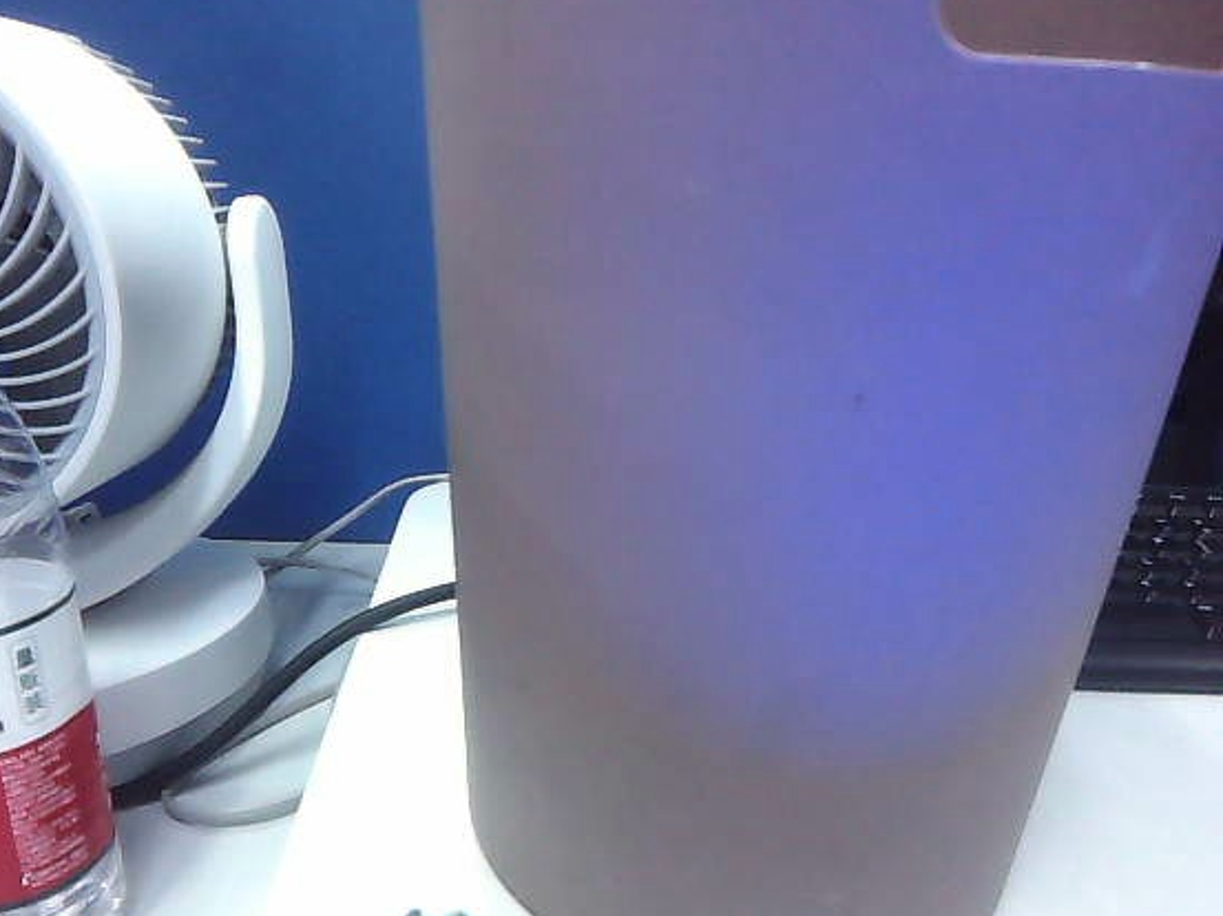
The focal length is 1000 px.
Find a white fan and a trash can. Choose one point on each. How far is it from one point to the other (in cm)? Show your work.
White fan: pixel (7, 339), depth ~ 36.0 cm
Trash can: pixel (803, 496), depth ~ 19.4 cm
Offset across the image ~ 24.7 cm
Depth offset = 36.0 - 19.4 = 16.6 cm
Distance = sqrt(offset across the image**2 + depth offset**2) = sqrt(24.7**2 + 16.6**2) = 29.8 cm
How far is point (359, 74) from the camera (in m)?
0.572
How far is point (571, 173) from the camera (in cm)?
18.9
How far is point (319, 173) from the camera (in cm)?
59.3
